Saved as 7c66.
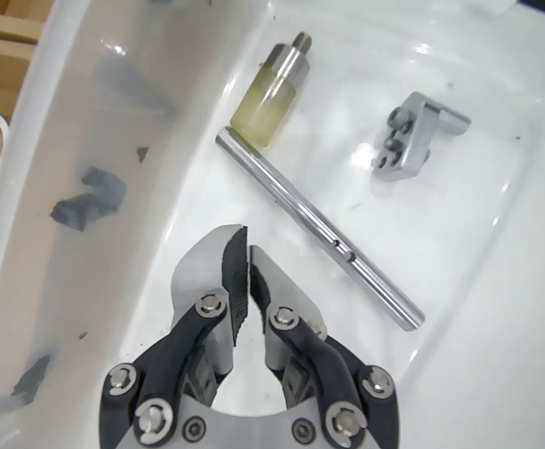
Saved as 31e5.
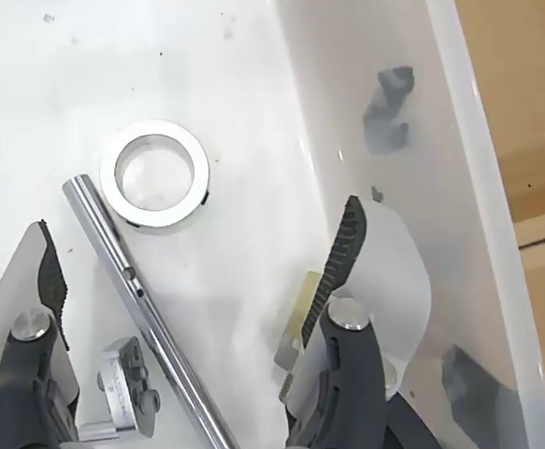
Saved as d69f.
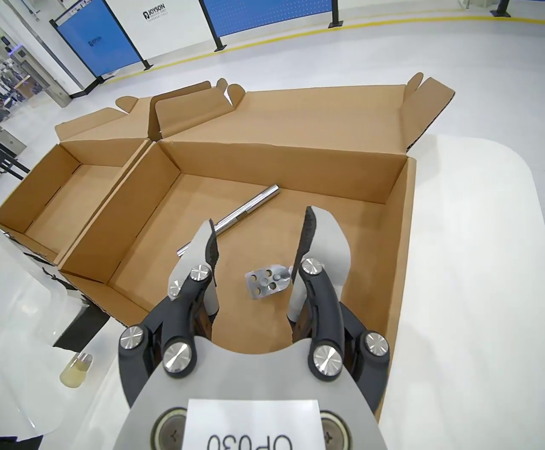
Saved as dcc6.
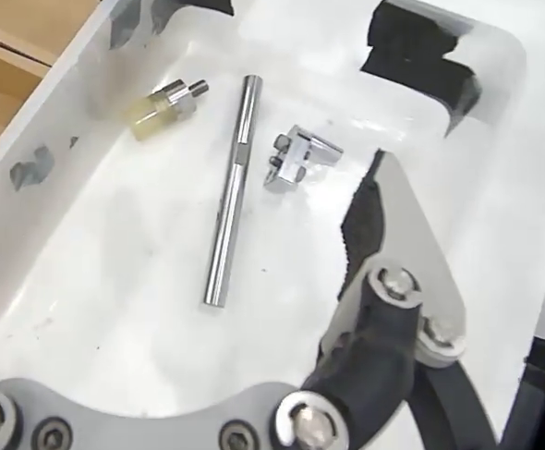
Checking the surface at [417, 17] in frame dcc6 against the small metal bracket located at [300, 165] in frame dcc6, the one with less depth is the surface at [417, 17] in frame dcc6.
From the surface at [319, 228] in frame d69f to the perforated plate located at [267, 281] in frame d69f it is 4.5 inches.
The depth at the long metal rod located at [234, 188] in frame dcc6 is 11.1 inches.
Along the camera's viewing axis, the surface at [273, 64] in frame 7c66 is 5.5 inches out.
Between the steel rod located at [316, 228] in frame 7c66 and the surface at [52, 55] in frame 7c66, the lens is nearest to the surface at [52, 55] in frame 7c66.
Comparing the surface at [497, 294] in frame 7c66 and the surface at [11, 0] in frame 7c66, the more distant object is the surface at [11, 0] in frame 7c66.
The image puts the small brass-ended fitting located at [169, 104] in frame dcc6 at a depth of 10.9 inches.
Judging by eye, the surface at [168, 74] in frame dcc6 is 11.9 inches from the camera.
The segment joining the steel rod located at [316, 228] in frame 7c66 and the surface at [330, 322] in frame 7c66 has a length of 2.2 inches.
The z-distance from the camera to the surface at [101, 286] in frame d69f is 9.9 inches.
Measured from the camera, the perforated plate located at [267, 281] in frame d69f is 7.7 inches away.
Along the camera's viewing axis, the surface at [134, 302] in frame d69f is 9.8 inches out.
